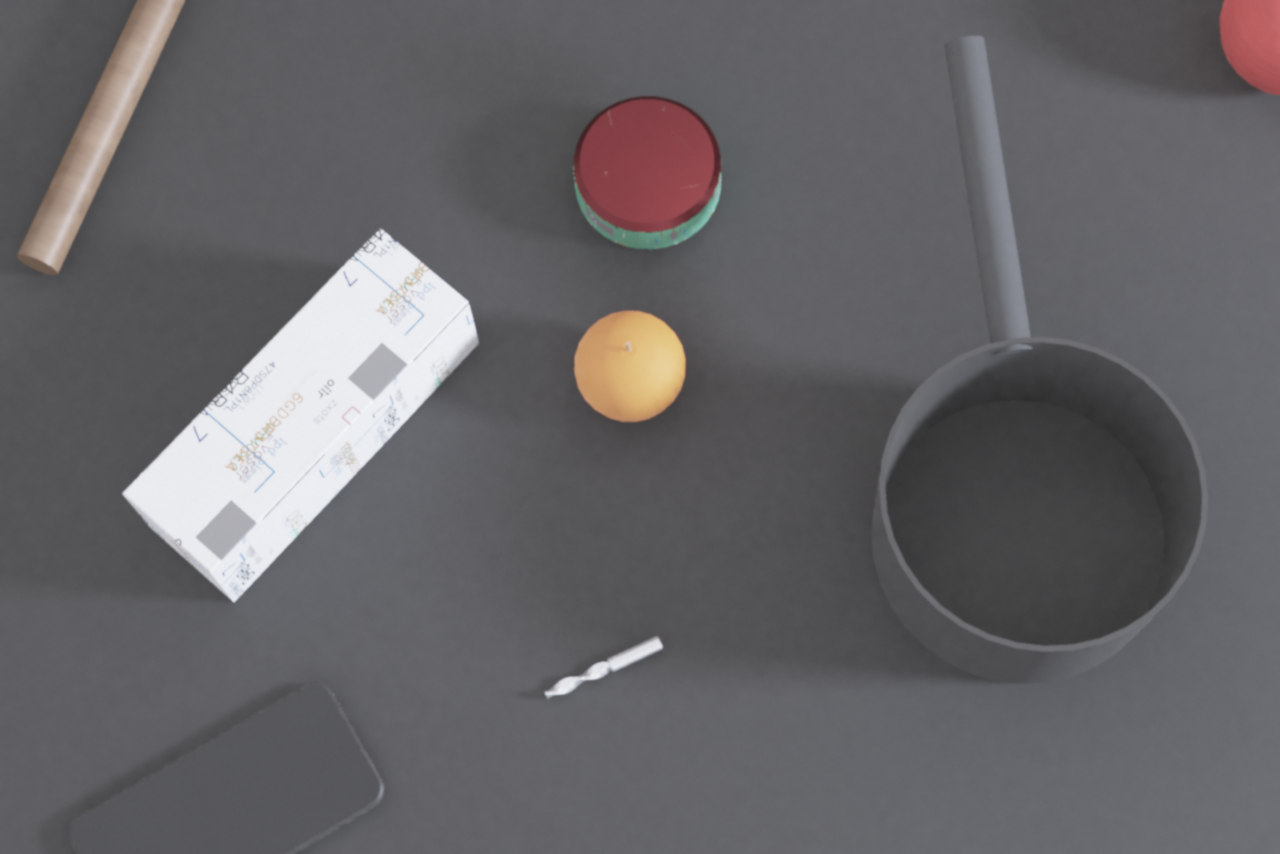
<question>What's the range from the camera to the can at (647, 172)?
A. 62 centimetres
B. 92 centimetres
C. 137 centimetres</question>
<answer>C. 137 centimetres</answer>
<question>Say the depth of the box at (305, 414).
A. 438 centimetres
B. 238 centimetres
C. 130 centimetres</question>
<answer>C. 130 centimetres</answer>
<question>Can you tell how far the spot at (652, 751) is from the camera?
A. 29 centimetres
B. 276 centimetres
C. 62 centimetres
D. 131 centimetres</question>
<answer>D. 131 centimetres</answer>
